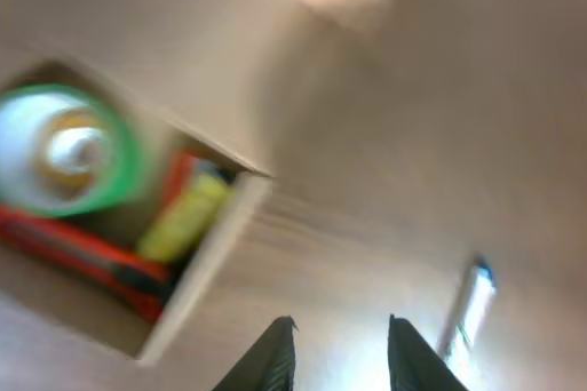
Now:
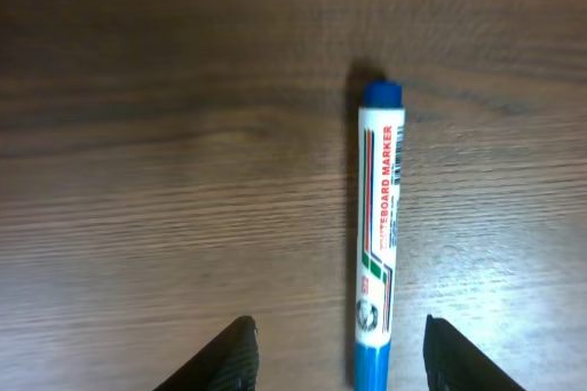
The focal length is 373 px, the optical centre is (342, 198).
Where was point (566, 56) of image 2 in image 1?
[551, 273]
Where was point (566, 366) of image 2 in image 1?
out of view
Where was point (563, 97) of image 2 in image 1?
[547, 288]
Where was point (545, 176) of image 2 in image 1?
[533, 318]
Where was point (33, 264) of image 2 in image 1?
[322, 288]
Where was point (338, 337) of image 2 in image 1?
hidden
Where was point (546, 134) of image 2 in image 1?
[537, 300]
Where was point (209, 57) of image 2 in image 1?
[427, 233]
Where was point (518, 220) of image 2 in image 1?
[519, 333]
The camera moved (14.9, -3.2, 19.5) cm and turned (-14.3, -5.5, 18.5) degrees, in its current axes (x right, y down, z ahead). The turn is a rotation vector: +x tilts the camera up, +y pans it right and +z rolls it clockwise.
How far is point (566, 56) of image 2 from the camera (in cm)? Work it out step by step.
Same point in image 1: (551, 273)
Lens distortion: small
With the camera's turn undone = (551, 273) rotated by (14.3, 5.5, -18.5) degrees = (600, 102)
Shift in y = 102 - 56 = 46 px
Pixels from centre = 102 - 198 = -96 px
Depth = (focal length · move down - pixels from centre · move ahead) / shift = (373 · (-3.2) - (-96) · 19.5) / 46 = (-1193.6 - (-1872)) / 46 = 678.4 / 46 = 14.7 cm
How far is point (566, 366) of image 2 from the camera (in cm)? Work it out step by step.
Same point in image 1: out of view, so can't triangulate
Depth by eye ≈ 17.8 cm
